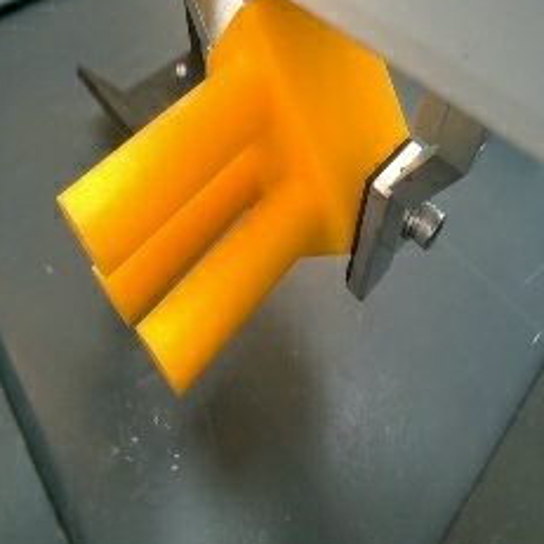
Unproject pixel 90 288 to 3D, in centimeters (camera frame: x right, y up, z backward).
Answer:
(-11.6, -0.8, -23.4)

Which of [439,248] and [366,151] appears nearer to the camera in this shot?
[366,151]

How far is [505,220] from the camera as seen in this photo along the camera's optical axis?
10.30 inches

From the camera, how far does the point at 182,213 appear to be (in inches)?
4.60

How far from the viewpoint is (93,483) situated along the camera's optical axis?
0.184 m

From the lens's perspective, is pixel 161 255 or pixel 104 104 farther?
pixel 104 104

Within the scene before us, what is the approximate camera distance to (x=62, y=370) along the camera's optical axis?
0.690 feet

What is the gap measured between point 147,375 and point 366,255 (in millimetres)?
142

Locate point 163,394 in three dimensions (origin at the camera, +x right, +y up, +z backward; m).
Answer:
(-0.060, -0.051, -0.205)

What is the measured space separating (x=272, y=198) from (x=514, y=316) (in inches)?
7.51

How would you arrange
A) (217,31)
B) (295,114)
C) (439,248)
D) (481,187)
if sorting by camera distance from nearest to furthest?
(295,114)
(217,31)
(439,248)
(481,187)

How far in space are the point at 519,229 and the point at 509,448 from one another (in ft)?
0.426

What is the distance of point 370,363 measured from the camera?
21.4 centimetres

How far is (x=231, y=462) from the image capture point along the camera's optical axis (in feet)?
0.622

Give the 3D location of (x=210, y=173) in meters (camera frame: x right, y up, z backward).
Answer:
(-0.018, 0.022, -0.108)

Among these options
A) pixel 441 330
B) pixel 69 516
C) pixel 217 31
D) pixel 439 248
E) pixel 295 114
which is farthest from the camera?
pixel 439 248

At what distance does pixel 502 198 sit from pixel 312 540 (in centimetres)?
22.6

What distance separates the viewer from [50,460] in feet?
0.620

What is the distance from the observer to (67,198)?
91 mm

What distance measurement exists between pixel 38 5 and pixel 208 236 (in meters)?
0.391

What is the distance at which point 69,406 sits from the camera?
0.201 m

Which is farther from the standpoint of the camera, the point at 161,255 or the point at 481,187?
the point at 481,187
